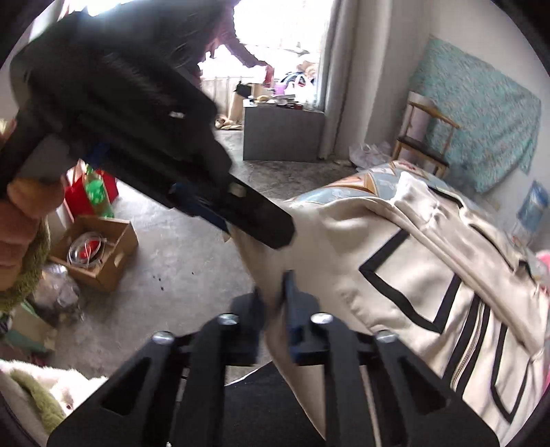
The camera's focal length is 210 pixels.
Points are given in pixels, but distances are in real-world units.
The segment joining the spot at pixel (329, 196) and the spot at pixel (227, 355) has a length of 11.1 in.
The segment joining the spot at pixel (380, 291) and the spot at pixel (432, 264) has a length of 4.3 in.
The segment joining the spot at pixel (415, 79) and the spot at pixel (278, 305) has a length of 90.9 in.
Between the spot at pixel (415, 79) and the spot at pixel (329, 196), the one more in the foreground is the spot at pixel (329, 196).
